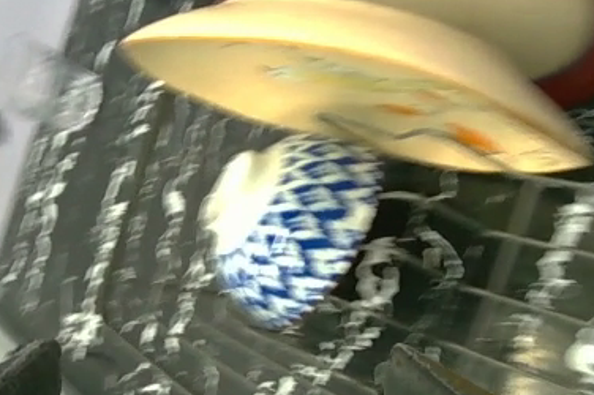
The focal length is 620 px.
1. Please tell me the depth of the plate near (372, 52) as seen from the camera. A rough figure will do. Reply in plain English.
The depth is 18 centimetres.
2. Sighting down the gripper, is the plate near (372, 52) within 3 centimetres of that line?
no
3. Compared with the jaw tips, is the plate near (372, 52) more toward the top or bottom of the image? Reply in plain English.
The plate near (372, 52) is closer to the top edge than the jaw tips.
